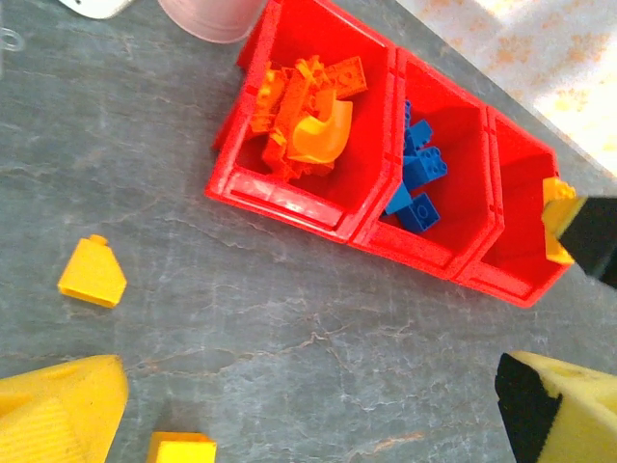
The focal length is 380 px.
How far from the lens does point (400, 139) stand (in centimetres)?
29.9

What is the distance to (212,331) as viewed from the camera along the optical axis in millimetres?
265

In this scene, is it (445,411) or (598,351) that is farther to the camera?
(598,351)

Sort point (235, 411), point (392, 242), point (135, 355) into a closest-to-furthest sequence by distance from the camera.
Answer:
1. point (135, 355)
2. point (235, 411)
3. point (392, 242)

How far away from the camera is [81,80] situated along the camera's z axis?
26.9 cm

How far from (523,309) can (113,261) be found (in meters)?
0.446

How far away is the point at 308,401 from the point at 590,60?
0.622m

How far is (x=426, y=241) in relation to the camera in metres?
0.331

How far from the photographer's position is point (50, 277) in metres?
0.226

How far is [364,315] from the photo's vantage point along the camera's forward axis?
13.12 inches

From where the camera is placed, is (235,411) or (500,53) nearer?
(235,411)

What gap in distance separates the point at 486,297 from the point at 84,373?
1.397ft

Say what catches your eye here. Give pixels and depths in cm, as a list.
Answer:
- curved arch (323, 135): 30.5 cm

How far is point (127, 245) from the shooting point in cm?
25.3

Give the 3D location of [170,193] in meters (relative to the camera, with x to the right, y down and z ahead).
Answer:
(-0.098, -0.029, 0.278)

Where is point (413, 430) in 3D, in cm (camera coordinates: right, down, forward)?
(9.4, 17.0, 32.4)

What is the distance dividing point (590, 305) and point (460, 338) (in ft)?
0.938

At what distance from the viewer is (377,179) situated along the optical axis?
28.2cm
